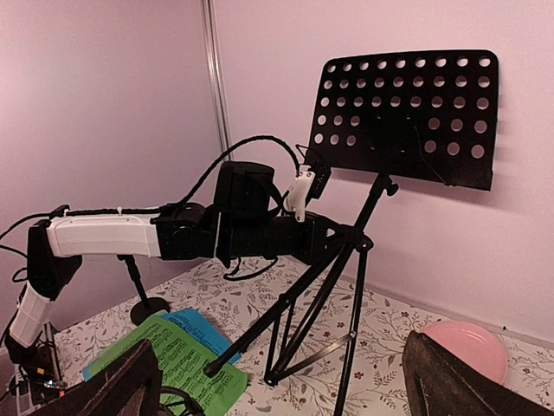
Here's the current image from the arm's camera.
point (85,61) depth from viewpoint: 23.8 in
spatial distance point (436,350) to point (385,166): 18.4 in
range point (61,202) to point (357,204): 30.2 in
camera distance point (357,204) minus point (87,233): 13.1 in
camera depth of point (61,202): 25.2 in
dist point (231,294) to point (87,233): 18.4 in
